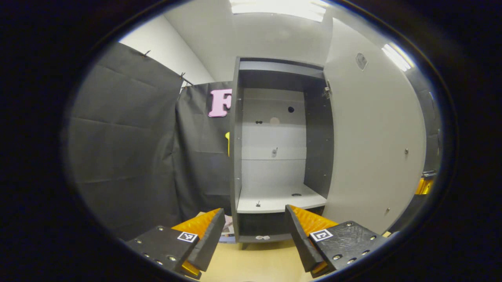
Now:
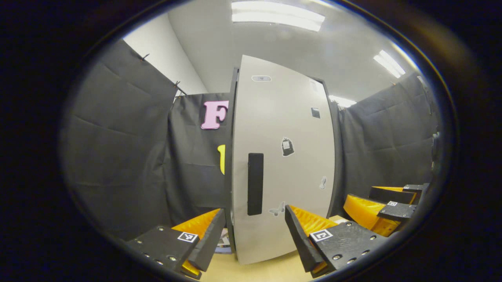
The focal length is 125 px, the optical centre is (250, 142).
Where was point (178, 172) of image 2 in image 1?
[187, 161]
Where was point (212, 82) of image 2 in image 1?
[218, 71]
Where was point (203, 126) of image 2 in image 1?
[210, 114]
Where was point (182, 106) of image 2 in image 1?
[189, 96]
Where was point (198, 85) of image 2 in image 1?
[204, 75]
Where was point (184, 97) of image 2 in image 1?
[191, 87]
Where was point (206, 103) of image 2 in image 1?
[213, 92]
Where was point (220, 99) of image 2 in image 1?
[226, 87]
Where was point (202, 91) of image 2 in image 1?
[208, 80]
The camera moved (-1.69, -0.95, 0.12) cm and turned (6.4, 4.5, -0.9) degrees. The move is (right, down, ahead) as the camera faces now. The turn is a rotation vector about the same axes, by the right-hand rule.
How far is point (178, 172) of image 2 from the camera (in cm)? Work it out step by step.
Same point in image 1: (187, 161)
Lens distortion: too large to triangulate
Depth ≈ 97.3 cm
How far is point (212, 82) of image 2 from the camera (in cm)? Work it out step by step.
Same point in image 1: (218, 71)
Lens distortion: too large to triangulate
Depth ≈ 274.0 cm
